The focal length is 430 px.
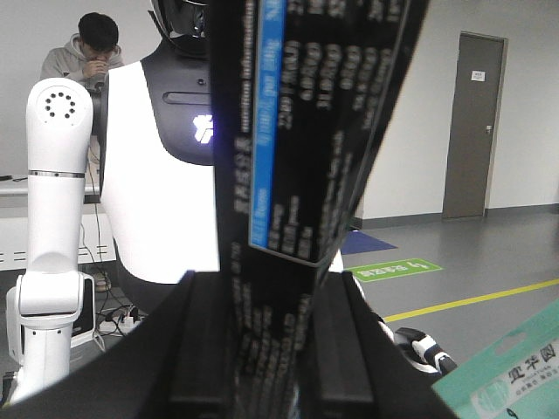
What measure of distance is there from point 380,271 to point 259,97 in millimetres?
3438

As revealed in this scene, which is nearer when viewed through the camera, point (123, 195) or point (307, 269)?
point (307, 269)

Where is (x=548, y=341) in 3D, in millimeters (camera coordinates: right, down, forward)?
(155, 84, 240)

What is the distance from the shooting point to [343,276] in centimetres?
10.7

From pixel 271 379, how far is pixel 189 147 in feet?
1.886

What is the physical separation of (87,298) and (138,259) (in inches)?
5.10

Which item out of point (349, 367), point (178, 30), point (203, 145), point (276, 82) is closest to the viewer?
point (276, 82)

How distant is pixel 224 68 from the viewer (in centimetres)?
6.1

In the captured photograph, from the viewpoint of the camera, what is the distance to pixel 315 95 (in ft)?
0.194

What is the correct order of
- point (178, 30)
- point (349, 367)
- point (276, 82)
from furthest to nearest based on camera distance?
point (178, 30)
point (349, 367)
point (276, 82)

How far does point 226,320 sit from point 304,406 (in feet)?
0.074

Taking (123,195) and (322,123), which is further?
(123,195)

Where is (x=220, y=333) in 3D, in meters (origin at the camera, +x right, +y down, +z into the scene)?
(-0.010, 0.029, 0.087)

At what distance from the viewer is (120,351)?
79mm

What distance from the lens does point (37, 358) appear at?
2.228 ft

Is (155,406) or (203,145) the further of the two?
(203,145)

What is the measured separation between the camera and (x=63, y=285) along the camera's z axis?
2.231ft

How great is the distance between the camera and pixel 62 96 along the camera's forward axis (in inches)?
25.73

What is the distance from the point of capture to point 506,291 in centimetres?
290.5

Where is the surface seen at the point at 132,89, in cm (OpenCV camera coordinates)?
(-21.0, -15.5, 66.7)

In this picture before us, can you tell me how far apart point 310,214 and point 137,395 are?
39 millimetres

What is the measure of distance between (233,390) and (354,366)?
0.023 meters

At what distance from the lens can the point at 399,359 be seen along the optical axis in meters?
0.083
